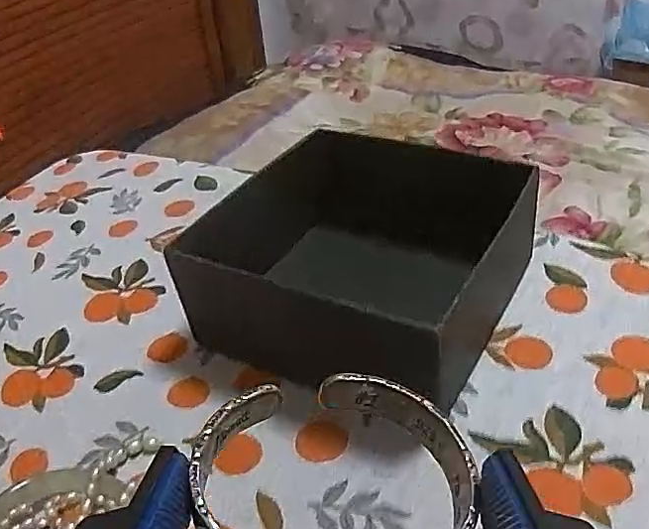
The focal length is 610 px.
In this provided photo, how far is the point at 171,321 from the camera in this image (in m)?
0.309

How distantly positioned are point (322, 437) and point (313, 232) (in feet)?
0.479

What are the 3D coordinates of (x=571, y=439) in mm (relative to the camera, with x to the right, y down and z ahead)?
(98, 68, 220)

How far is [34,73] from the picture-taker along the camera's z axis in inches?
38.07

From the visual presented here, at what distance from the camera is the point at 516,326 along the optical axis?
0.275 metres

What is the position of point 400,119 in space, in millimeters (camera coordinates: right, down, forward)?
(155, -298, 1227)

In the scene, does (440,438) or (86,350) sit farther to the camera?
(86,350)

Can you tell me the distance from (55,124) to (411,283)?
0.946 metres

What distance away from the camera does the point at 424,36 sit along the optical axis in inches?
83.09

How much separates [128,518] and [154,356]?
0.672ft

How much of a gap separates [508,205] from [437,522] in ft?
0.524

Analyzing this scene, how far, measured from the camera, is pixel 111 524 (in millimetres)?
88

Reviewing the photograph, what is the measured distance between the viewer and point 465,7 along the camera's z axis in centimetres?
197.7

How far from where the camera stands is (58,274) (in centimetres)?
36.0

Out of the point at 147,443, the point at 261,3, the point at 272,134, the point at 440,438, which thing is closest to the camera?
the point at 440,438

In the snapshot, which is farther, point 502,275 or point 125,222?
point 125,222

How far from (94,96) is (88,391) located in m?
0.980

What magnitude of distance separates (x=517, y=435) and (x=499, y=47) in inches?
79.95

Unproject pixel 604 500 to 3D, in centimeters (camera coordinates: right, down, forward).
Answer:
(10.3, 8.5, 19.5)

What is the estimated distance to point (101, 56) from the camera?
3.599 feet

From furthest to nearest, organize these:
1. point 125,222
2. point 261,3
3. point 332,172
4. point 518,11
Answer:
1. point 261,3
2. point 518,11
3. point 125,222
4. point 332,172

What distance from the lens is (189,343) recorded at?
0.966 feet

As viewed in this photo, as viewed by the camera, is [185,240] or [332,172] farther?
[332,172]
